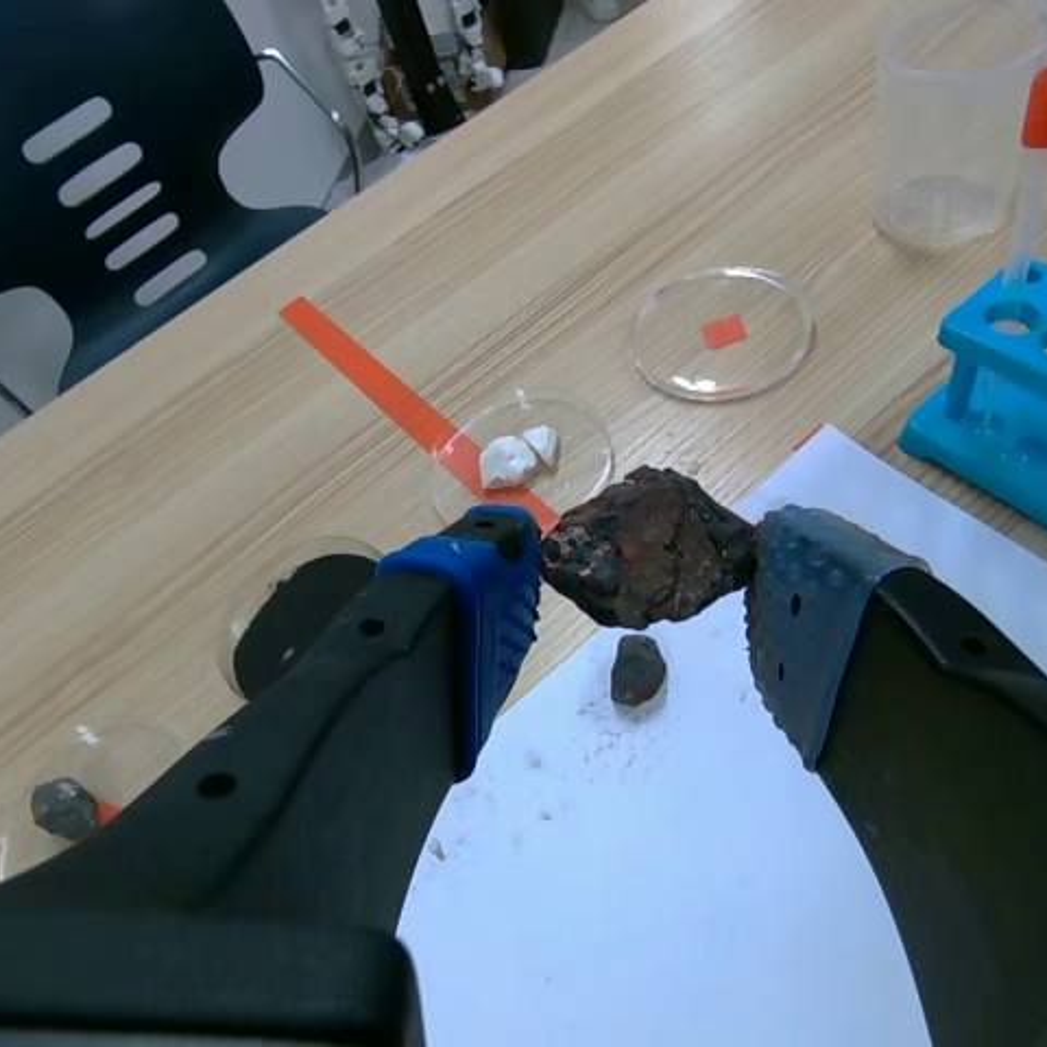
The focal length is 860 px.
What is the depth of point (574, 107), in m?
0.606
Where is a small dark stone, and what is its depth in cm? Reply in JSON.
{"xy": [635, 670], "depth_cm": 33.4}
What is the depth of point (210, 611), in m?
0.423
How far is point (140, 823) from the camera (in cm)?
7.1
